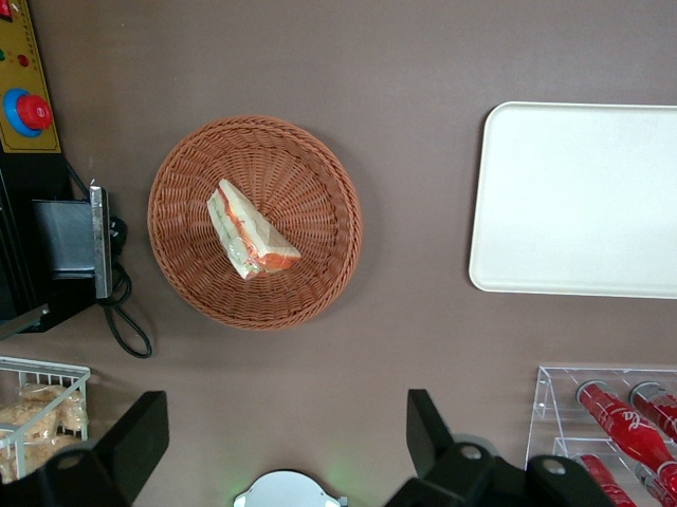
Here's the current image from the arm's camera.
> For this image, is the point at (x=313, y=341) less than 120 cm away from the camera?
Yes.
> delta depth the point at (x=415, y=282) vs the point at (x=105, y=195), in centimeters?
~8.6 cm.
> What's the range from the camera to the sandwich at (x=250, y=230), in centimeters?
~50.6 cm.
